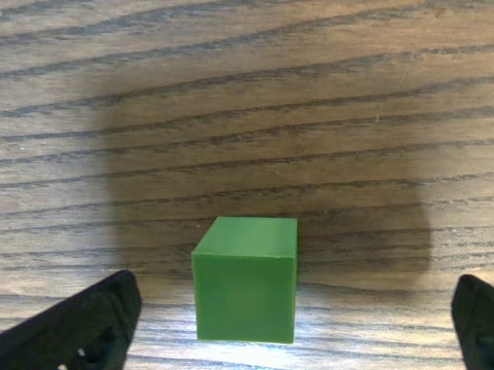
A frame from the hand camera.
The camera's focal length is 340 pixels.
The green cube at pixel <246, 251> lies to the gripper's left.
